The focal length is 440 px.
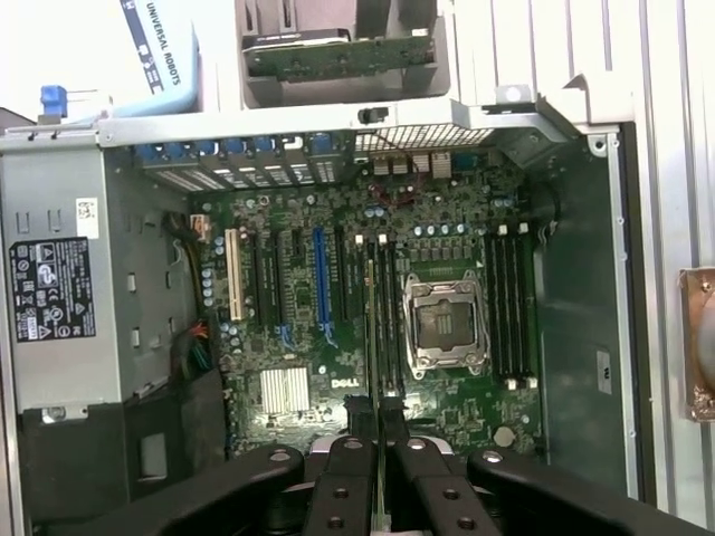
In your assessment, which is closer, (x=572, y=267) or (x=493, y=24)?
(x=572, y=267)

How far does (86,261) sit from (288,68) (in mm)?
244

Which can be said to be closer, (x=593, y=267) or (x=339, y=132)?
(x=339, y=132)

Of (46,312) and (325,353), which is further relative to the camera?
(325,353)

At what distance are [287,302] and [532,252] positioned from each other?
0.245 meters

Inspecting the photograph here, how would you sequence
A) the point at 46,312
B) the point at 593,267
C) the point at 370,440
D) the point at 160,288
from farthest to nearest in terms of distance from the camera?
the point at 160,288, the point at 593,267, the point at 46,312, the point at 370,440

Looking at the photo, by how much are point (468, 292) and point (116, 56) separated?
0.407 m

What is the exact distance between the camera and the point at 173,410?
1.011 ft

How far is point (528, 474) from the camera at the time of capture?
92mm

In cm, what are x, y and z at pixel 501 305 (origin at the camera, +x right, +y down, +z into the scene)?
(14.2, 3.2, 43.1)

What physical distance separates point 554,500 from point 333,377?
355mm

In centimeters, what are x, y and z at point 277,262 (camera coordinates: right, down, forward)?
(-7.5, -1.0, 42.0)

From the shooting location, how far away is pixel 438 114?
278mm

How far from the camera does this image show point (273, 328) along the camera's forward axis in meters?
0.428

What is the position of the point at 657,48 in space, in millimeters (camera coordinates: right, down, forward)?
(318, -237, 459)

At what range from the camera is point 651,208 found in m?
0.459

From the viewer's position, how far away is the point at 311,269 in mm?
428

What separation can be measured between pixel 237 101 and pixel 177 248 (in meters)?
0.171

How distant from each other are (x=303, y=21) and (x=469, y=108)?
242 millimetres

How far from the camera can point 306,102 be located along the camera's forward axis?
0.445 metres

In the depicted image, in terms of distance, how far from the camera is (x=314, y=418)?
429mm

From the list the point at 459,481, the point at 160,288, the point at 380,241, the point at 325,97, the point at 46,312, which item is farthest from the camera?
the point at 325,97

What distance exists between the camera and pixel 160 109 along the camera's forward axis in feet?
1.371
